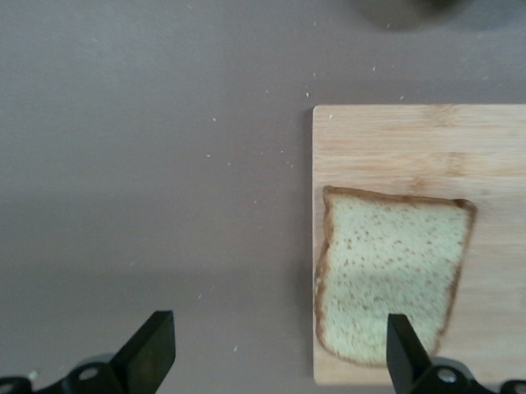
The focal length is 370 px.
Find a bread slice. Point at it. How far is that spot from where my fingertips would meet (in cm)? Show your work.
Where the fingertips would meet: at (284, 322), depth ≈ 16.4 cm
Bread slice: at (394, 249), depth ≈ 29.2 cm
Ahead = object depth - fingertip depth = 29.2 - 16.4 = 12.8 cm
Right of the fingertips ≈ 7.9 cm
Down from the fingertips ≈ -1.2 cm
Distance = √(ahead² + right² + down²) = √(12.8² + 7.9² + (-1.2)²) = 15.1 cm
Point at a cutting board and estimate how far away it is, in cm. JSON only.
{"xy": [523, 317], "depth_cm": 31.0}
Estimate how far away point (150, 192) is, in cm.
30.5
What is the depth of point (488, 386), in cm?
32.6
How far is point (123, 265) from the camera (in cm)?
31.7
